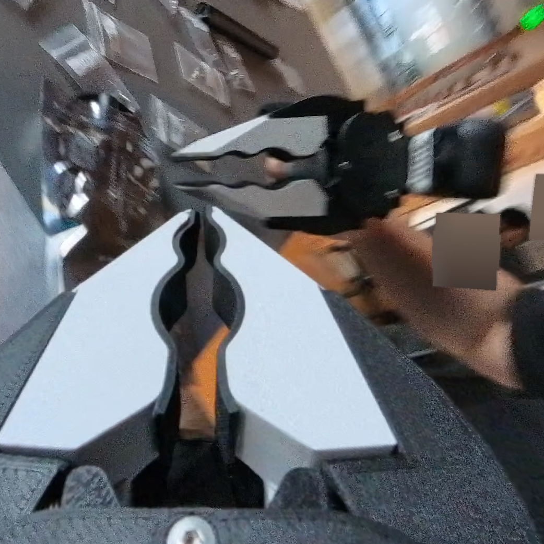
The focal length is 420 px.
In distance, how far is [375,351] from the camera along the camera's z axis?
0.281ft

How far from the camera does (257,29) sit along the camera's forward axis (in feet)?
1.773

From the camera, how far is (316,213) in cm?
29.6

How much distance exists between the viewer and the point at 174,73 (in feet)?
1.074

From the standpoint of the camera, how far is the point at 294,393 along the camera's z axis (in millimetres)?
75

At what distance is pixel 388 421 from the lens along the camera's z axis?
0.240ft

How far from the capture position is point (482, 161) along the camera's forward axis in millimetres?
230

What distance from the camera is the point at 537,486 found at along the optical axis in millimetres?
213

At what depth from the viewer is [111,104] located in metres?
0.217

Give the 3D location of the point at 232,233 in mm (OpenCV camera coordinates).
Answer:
(-12, -11, 116)
